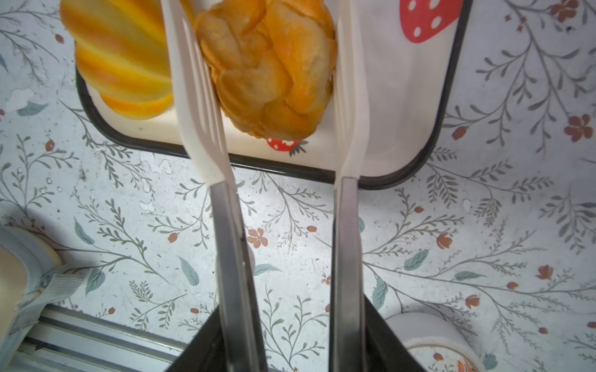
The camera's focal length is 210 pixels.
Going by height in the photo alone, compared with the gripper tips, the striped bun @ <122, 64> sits higher.
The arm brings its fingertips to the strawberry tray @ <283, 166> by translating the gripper 0.7 centimetres to the left, 2.7 centimetres up and 8.2 centimetres forward.
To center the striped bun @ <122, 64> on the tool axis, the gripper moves 10.0 centimetres to the left and 9.0 centimetres up.
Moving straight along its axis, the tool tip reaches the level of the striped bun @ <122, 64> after 7.7 centimetres.
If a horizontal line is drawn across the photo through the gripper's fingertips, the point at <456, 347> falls below it.
